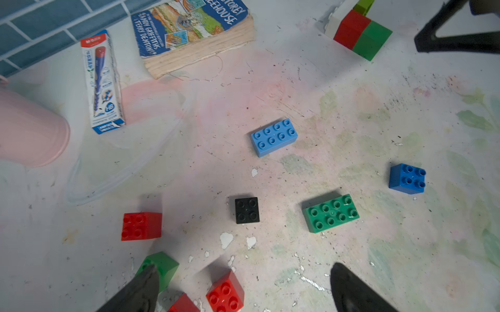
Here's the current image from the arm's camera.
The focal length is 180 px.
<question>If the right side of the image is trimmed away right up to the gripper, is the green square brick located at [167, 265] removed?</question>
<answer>no</answer>
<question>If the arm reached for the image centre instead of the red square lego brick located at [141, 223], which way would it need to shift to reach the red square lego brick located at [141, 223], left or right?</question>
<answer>left</answer>
